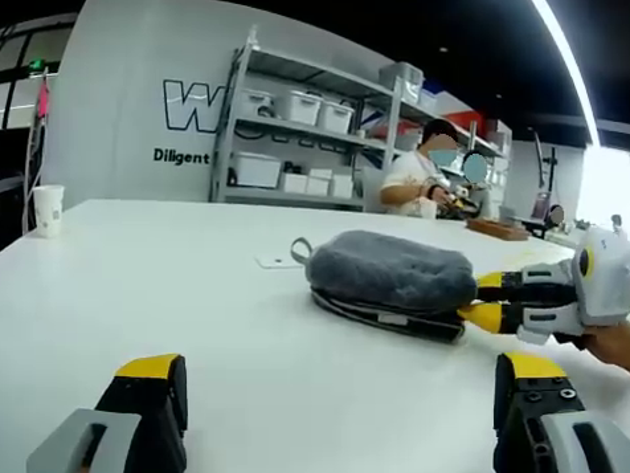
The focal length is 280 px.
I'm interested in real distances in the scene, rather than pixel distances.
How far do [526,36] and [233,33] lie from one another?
3017mm

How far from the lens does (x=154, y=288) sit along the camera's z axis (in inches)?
10.60

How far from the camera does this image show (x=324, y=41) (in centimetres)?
262.9

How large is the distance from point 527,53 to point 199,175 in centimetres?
384.5

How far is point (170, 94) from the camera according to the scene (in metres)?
2.05

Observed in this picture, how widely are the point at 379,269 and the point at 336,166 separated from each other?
2.97 meters

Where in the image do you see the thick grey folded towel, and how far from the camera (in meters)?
(392,273), 0.259 meters

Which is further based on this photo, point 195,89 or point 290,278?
point 195,89

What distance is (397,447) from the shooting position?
120 mm

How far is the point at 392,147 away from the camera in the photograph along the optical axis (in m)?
2.55

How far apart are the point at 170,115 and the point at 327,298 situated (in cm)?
253.9

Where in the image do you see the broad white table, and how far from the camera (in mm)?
[107,301], 217 mm

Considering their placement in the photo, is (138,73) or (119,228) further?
(138,73)

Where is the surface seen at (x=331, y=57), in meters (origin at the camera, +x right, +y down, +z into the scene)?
(0.150, -2.020, 2.712)

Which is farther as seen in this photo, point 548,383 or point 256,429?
point 256,429

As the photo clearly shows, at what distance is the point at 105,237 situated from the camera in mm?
391

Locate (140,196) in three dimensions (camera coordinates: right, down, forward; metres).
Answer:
(-1.584, -0.353, 2.173)

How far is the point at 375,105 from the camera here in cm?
305.0

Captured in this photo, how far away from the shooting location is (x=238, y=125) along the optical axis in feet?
8.00
